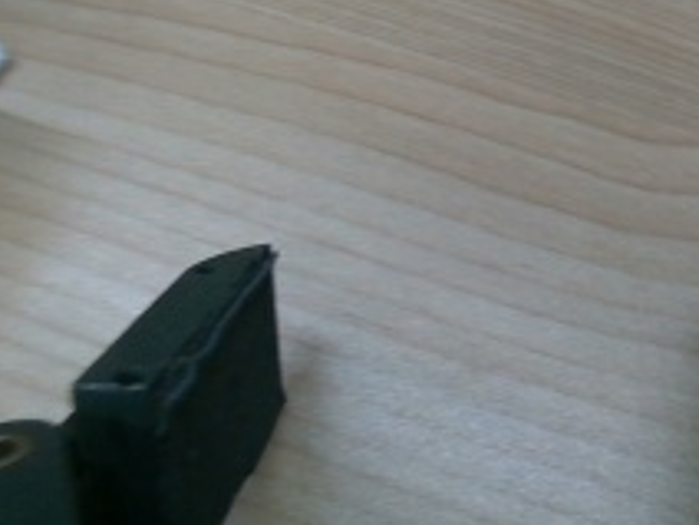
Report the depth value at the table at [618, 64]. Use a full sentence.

The table at [618, 64] appears at a camera distance of 12.7 centimeters.

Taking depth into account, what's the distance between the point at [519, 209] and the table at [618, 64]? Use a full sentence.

The Euclidean distance from the point at [519, 209] to the table at [618, 64] measures 3.7 centimeters.

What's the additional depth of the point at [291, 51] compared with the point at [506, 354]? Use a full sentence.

The extra depth of the point at [291, 51] over the point at [506, 354] is 3.0 centimeters.

